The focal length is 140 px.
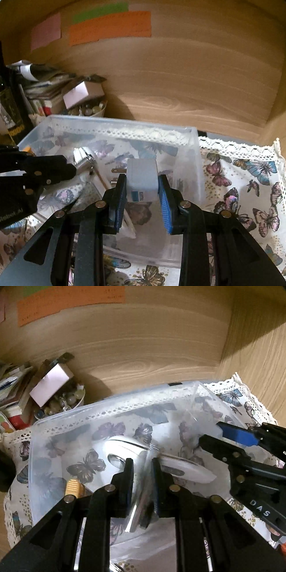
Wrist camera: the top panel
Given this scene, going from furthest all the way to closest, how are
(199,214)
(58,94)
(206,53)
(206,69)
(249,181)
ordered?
(58,94) > (206,69) > (206,53) > (249,181) > (199,214)

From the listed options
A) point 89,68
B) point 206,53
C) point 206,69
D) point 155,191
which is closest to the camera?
point 155,191

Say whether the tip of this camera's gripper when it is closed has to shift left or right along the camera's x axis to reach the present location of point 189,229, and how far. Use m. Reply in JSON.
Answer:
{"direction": "right", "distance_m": 0.024}

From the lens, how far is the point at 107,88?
30.5 centimetres

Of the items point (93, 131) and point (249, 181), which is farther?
point (93, 131)

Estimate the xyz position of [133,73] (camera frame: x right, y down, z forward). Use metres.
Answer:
(-0.020, -0.153, 0.269)

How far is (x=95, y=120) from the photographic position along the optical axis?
0.193m

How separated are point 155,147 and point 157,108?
0.109 m

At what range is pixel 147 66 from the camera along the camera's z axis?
0.833 feet

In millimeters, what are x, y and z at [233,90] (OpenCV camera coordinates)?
(196, -115, 231)

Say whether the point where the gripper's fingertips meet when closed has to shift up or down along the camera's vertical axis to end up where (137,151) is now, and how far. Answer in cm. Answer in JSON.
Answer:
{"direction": "up", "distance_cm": 2.3}

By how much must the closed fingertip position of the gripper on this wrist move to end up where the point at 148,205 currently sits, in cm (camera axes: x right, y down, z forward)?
(0.8, 4.1, 3.5)

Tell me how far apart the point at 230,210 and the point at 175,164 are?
11.8 centimetres

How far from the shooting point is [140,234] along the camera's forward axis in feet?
0.439

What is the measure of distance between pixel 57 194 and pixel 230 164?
0.982ft

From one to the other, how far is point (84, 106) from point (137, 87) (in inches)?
4.99

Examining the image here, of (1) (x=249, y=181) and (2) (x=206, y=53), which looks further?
(2) (x=206, y=53)

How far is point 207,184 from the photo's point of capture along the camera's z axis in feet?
0.601

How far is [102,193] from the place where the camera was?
142 millimetres

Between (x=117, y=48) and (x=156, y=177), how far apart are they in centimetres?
27.2

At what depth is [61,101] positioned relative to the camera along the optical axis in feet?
0.866

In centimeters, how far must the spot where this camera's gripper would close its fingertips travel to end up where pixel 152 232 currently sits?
6.7

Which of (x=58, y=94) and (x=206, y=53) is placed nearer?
(x=206, y=53)

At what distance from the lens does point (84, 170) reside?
157mm

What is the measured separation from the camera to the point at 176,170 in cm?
20.9

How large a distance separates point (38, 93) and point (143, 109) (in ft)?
0.825

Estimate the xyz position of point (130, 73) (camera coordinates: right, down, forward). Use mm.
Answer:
(-27, -154, 271)
